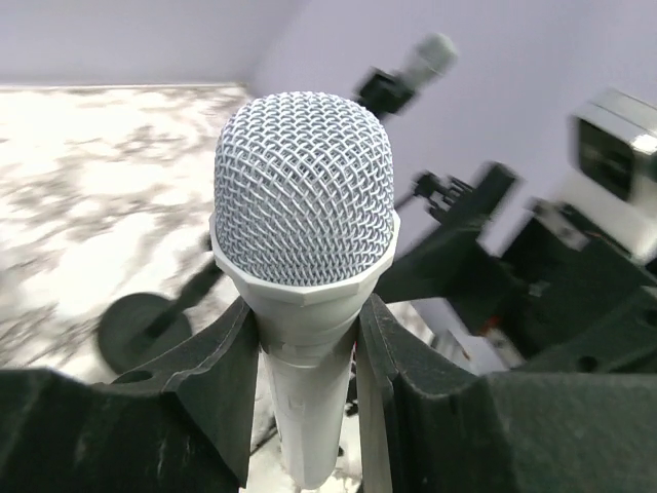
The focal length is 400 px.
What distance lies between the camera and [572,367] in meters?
0.180

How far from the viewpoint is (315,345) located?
12.2 centimetres

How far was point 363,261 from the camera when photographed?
10.0 cm

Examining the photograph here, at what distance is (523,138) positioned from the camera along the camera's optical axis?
0.738 metres

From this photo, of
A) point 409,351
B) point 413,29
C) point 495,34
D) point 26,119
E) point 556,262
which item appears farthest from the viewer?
point 413,29

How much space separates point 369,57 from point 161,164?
467mm

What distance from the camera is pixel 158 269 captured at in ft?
1.727

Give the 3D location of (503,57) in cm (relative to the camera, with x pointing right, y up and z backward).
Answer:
(30.6, 34.5, -70.7)

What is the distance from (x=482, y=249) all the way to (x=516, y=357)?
0.069 metres

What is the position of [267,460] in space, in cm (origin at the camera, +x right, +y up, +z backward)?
(-7.8, -25.7, -49.0)

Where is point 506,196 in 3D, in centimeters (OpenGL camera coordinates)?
(10.4, 3.2, -23.8)

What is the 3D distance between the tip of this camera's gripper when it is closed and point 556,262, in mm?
157

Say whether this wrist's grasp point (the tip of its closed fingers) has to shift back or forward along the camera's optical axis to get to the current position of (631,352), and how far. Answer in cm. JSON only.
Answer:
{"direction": "forward", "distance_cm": 1.9}

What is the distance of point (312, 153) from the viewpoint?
0.285ft

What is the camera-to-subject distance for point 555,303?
0.218m

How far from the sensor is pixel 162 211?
579 mm

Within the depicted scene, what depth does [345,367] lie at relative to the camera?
14.3 centimetres

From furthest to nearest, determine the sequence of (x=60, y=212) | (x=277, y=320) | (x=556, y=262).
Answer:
(x=60, y=212)
(x=556, y=262)
(x=277, y=320)

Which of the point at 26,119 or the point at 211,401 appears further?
the point at 26,119

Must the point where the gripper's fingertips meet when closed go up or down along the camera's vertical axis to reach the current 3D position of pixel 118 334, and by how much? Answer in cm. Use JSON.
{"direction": "down", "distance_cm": 7.2}

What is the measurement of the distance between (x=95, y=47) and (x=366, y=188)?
25.68 inches

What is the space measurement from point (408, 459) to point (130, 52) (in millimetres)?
735

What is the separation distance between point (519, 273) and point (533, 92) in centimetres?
59.9

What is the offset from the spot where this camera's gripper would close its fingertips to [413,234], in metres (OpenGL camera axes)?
(0.189, 0.056, -0.746)

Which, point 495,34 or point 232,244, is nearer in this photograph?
point 232,244

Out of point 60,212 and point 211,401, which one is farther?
point 60,212

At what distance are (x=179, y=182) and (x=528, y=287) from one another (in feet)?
1.784
